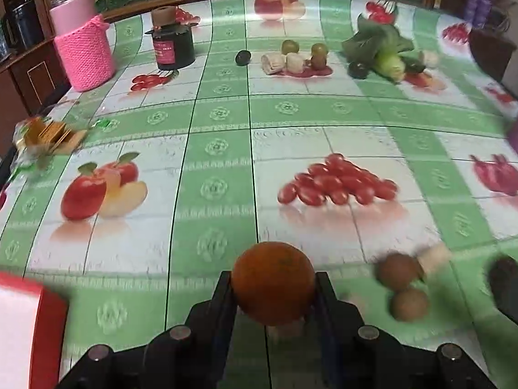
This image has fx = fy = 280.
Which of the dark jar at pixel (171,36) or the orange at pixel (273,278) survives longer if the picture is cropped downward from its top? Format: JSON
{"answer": "the orange"}
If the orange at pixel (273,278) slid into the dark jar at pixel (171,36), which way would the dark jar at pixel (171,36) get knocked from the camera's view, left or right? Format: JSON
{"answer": "left"}
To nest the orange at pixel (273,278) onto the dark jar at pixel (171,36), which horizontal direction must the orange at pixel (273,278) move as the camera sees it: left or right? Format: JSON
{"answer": "left"}
